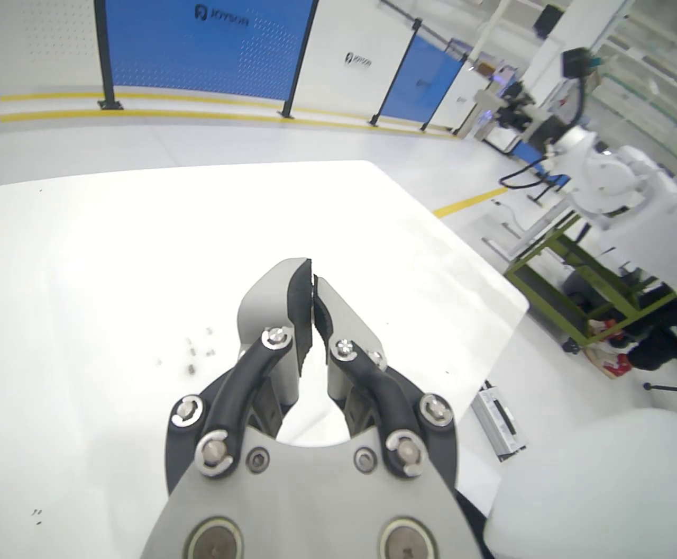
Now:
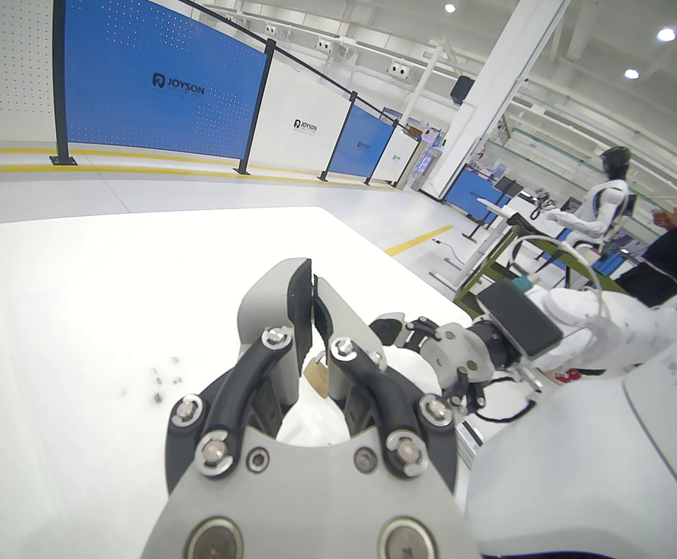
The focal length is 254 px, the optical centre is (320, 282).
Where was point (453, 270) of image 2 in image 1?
[510, 237]
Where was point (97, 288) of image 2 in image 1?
[135, 251]
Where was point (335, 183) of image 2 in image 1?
[386, 129]
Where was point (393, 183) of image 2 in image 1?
[454, 130]
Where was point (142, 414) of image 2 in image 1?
[175, 384]
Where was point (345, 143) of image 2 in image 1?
[403, 81]
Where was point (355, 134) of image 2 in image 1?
[415, 71]
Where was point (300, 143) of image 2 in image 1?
[351, 81]
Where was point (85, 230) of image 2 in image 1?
[124, 186]
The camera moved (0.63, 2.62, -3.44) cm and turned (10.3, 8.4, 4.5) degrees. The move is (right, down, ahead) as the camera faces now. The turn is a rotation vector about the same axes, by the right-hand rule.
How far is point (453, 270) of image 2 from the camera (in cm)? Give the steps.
In image 1: (510, 237)
Lens distortion: too large to triangulate
Depth by eye ≈ 286.3 cm
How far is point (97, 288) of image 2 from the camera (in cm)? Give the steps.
In image 1: (135, 251)
Lens distortion: too large to triangulate
Depth by eye ≈ 31.4 cm
